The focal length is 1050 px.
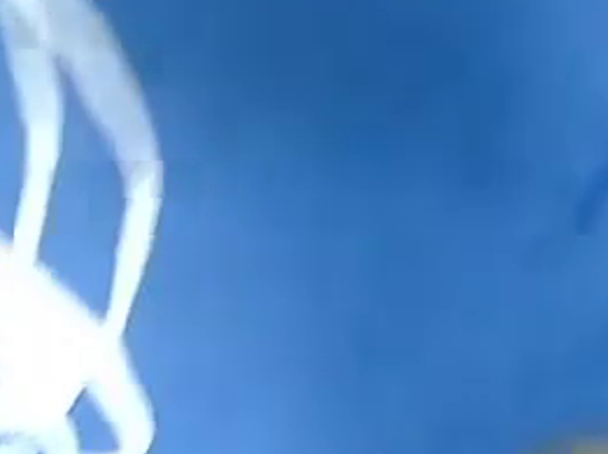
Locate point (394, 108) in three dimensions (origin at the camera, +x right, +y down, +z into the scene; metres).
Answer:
(0.017, -0.022, 0.197)

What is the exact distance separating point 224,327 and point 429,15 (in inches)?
2.82

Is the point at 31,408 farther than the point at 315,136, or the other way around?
the point at 31,408

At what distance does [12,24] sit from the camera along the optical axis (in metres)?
0.211

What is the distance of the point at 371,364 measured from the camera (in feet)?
0.669

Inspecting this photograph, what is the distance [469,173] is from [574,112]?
2.2cm

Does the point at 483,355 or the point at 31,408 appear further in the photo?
the point at 31,408

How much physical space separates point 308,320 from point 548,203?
5.2cm

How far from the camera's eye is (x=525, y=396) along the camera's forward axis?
7.79 inches

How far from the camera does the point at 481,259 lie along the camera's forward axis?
197 mm

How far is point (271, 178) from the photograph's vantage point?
204 mm

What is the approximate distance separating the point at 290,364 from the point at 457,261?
3.9 centimetres

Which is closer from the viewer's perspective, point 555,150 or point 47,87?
point 555,150

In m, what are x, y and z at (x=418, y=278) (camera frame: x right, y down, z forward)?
(0.022, 0.010, 0.200)

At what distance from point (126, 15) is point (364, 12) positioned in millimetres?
44

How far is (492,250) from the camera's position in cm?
19.6

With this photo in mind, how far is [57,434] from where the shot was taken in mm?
220

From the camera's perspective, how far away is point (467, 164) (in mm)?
195

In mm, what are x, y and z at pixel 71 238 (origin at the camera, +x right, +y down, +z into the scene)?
(-45, 3, 214)

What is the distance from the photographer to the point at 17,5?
21.0cm

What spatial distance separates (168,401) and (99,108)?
0.058 m
